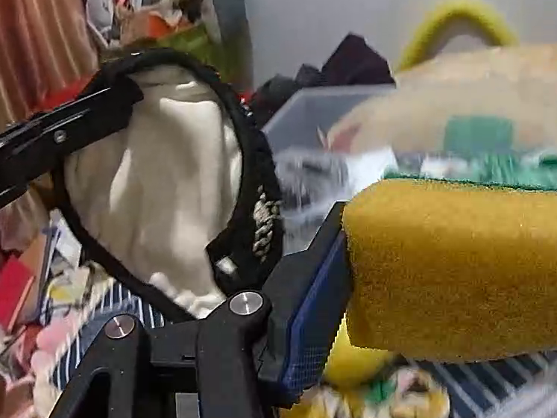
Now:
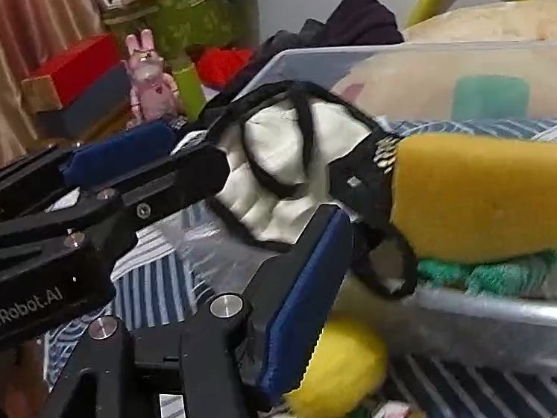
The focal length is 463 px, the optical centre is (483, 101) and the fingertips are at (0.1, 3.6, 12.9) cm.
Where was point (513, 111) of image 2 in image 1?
[500, 146]
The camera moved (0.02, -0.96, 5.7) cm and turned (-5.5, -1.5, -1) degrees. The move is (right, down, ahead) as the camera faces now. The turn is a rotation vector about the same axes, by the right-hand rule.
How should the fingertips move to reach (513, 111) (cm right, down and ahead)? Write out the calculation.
Match in image 1: (500, 146)
Lens distortion: small
Corrected for the turn = (500, 146) rotated by (5.5, 1.5, 1) degrees = (512, 102)
Shift in y = 102 - 111 = -9 px, too small to triangulate
Depth ≈ 28.1 cm
Right of the camera = (x - centre x) · depth / focal length = (513 - 483) · 28.1 / 463 = 1.8 cm
Down from the camera = (y - centre y) · depth / focal length = (111 - 101) · 28.1 / 463 = 0.6 cm
From the fingertips = (right, down, depth) - fingertips = (1.8, 0.6, 28.1) - (0.1, 3.6, 12.9) = (1.7, -3.0, 15.2) cm
Would closing now pinch that exact spot? no
